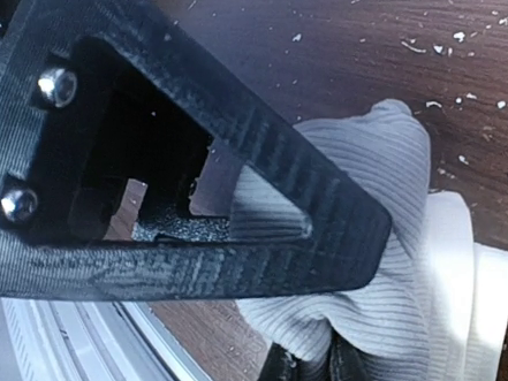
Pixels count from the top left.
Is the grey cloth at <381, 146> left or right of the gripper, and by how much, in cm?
1.6cm to the right
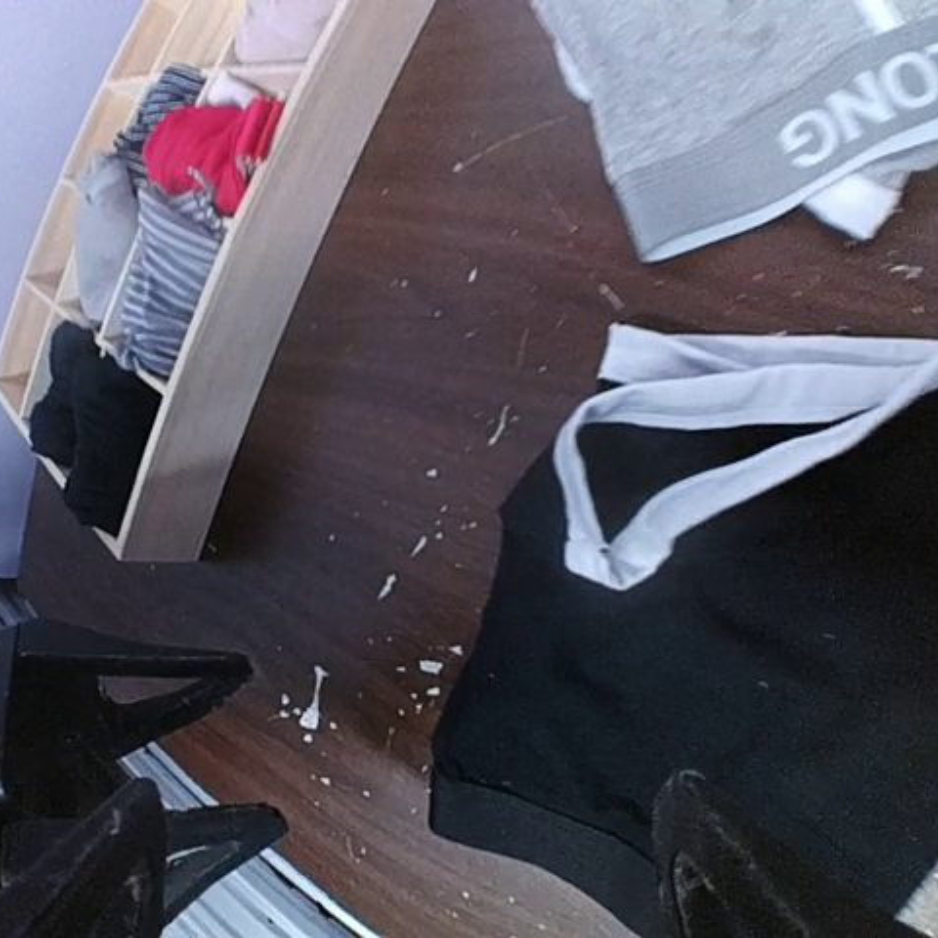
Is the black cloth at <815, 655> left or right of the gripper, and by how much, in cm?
12.1cm to the right
